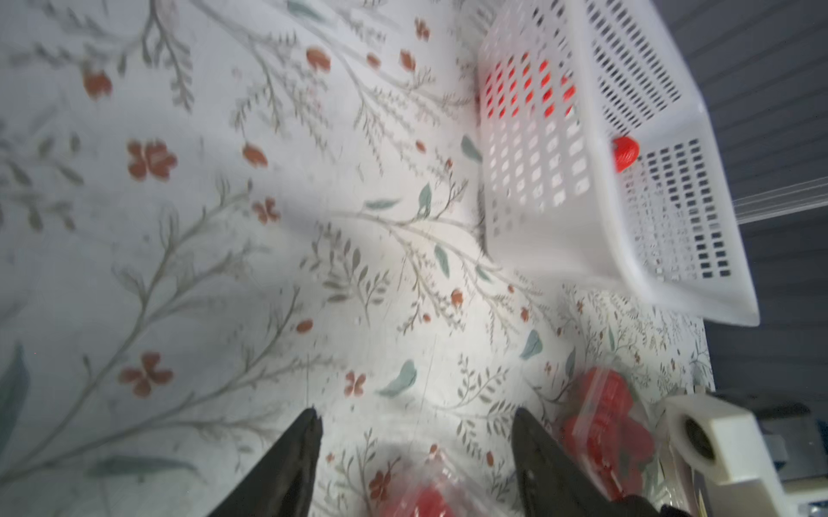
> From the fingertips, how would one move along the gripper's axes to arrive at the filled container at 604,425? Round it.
The filled container at 604,425 is 0.14 m right, 0.11 m down and 0.08 m forward.
